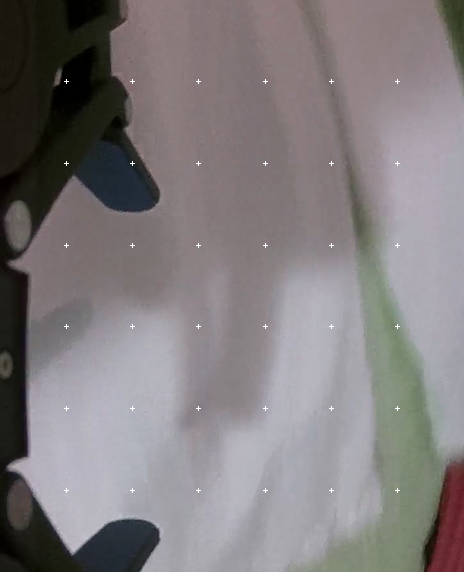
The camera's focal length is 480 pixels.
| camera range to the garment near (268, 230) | 27.6 cm. |
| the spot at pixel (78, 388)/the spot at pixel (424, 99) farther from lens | The spot at pixel (424, 99). |
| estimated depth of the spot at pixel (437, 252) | 38.7 cm. |
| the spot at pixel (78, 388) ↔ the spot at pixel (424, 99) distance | 36.8 cm. |
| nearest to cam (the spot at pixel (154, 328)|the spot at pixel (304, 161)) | The spot at pixel (154, 328). |
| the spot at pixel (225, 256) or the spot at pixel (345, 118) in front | The spot at pixel (225, 256). |
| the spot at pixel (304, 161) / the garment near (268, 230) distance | 5.5 cm. |
